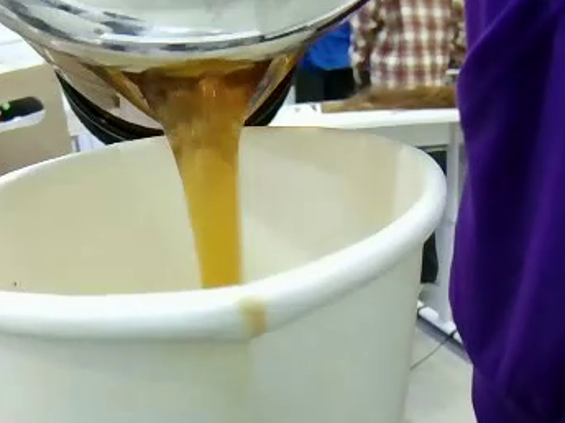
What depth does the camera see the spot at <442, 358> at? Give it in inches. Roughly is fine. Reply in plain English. The depth of the spot at <442, 358> is 83 inches.
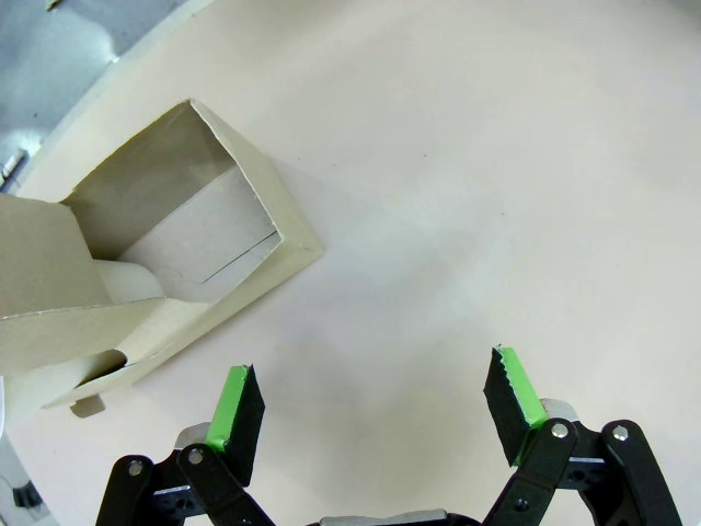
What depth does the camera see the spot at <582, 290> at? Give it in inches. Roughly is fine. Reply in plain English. The depth of the spot at <582, 290> is 9 inches.
